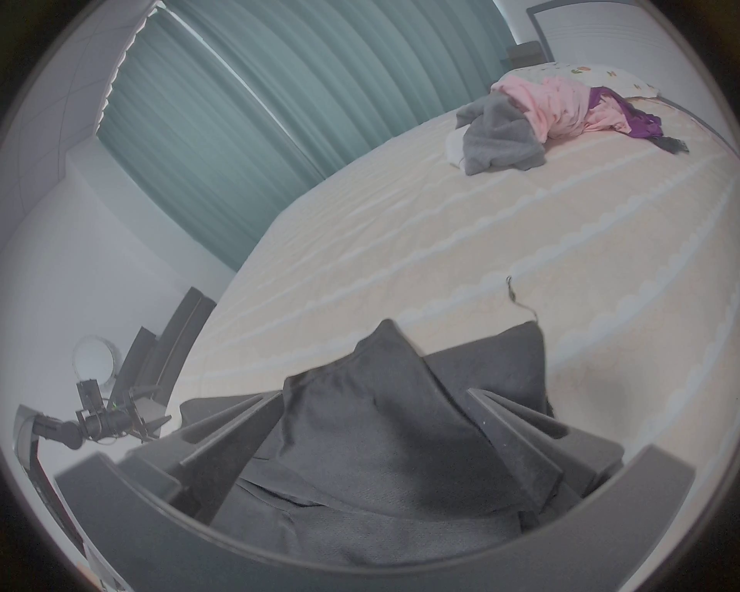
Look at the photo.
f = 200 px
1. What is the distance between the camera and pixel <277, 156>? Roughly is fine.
about 122 centimeters
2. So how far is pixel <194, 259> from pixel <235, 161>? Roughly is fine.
about 124 centimeters
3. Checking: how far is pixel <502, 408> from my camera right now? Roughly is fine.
about 6 centimeters
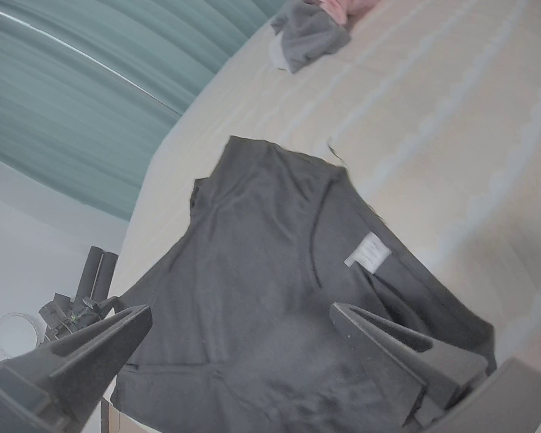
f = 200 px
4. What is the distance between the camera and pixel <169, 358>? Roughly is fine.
about 22 centimeters
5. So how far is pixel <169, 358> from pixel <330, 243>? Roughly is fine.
about 26 centimeters
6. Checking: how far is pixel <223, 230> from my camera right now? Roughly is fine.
about 26 centimeters
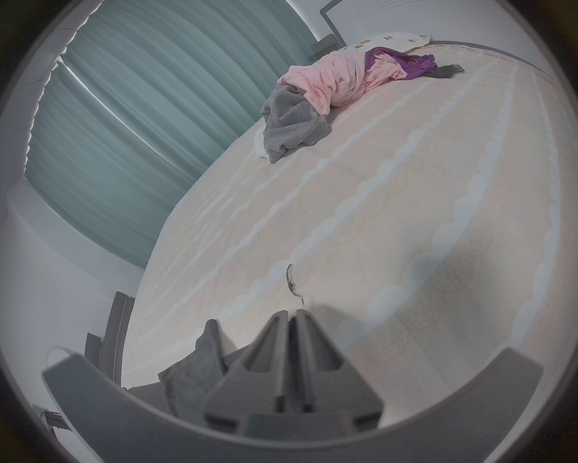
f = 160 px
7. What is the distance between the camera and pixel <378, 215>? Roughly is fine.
about 11 centimeters
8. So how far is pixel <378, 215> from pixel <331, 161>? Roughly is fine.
about 10 centimeters
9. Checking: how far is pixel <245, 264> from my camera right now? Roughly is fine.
about 17 centimeters
